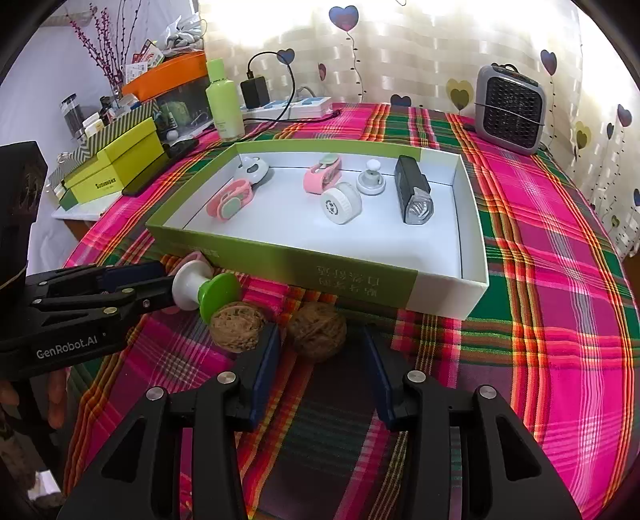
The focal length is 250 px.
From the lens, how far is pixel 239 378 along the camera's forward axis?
0.252 feet

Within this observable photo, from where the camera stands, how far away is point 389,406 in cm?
6.9

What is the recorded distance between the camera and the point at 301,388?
11.3 cm

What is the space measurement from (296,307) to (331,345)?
0.039 metres

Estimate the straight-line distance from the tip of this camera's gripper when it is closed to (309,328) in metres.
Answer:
0.020

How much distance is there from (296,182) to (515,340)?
0.731ft

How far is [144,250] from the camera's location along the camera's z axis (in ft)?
0.666

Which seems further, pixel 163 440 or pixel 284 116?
pixel 284 116

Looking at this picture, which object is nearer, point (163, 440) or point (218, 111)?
point (163, 440)

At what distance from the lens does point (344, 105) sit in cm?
42.4

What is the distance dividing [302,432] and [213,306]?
8.3 cm

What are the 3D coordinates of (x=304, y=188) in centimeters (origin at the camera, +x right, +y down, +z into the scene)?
(-1.3, -7.4, 21.9)

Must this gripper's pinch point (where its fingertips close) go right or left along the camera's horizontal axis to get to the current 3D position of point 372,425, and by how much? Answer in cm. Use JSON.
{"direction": "right", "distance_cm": 2.4}

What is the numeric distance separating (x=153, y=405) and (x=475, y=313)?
16.1 centimetres

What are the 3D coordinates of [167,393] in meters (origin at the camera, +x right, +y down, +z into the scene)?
(-0.051, 0.043, 0.064)

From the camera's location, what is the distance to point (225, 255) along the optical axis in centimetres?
15.2

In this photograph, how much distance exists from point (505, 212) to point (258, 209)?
0.741ft

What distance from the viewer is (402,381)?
0.075m

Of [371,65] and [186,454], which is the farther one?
[371,65]

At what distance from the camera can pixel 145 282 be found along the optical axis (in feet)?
0.389

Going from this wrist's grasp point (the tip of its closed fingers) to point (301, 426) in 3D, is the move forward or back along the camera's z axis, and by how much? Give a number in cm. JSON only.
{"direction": "back", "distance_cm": 2.9}

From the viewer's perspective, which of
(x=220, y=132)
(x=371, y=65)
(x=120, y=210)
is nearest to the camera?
(x=120, y=210)

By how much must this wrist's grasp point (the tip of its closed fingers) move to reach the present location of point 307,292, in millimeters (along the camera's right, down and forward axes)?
(-8, -22, 19)

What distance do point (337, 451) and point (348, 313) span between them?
0.075 meters

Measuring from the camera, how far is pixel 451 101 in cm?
38.5

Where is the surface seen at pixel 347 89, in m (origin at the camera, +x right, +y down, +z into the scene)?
(0.064, -0.393, 0.434)

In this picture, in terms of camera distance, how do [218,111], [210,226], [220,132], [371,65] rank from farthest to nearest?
[371,65] → [220,132] → [218,111] → [210,226]
